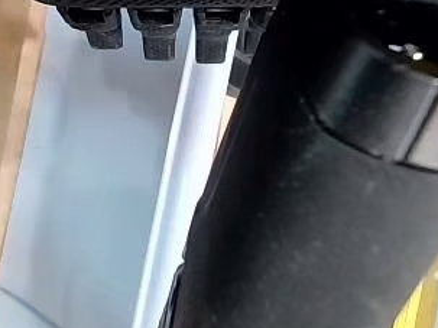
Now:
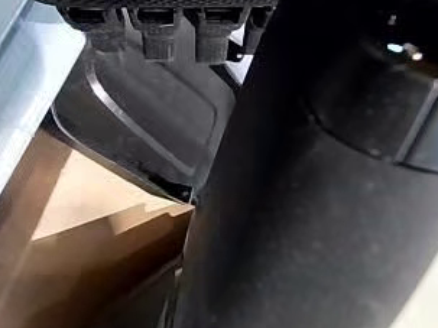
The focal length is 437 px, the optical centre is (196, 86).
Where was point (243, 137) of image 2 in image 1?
on the gripper
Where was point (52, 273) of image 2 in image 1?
hidden
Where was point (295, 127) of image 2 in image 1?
on the gripper
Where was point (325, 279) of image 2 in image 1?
on the gripper
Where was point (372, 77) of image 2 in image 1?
on the gripper
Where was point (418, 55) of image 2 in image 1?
on the gripper
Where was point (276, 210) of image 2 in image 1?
on the gripper
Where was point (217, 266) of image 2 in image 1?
on the gripper
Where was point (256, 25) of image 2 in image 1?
on the gripper
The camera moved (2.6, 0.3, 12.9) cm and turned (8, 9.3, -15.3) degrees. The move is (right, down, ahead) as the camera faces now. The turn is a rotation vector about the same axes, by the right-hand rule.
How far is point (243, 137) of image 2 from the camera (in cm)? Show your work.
In image 1: it moves with the camera, so can't triangulate
Depth ≈ 6.5 cm
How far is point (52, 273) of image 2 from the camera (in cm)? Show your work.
In image 1: hidden, so can't triangulate
Depth ≈ 28.4 cm
